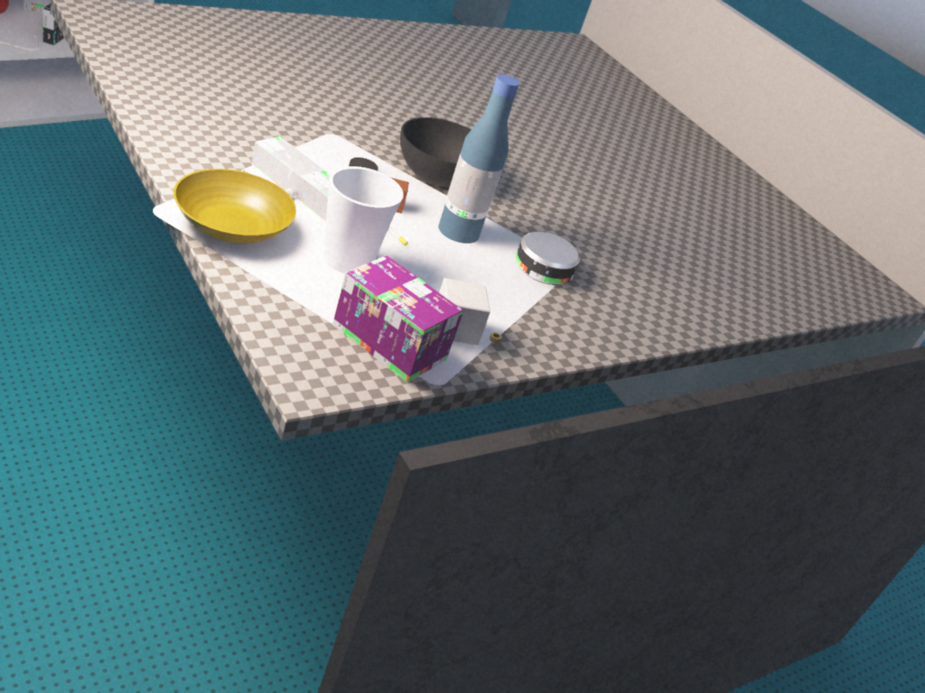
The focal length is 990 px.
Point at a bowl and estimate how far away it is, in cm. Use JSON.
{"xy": [234, 205], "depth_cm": 126.7}
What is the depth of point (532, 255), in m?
1.324
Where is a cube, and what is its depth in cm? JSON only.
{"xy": [471, 307], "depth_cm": 115.1}
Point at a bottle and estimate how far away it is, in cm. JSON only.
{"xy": [479, 167], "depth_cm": 129.1}
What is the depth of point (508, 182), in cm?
154.5
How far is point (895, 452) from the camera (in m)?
1.313
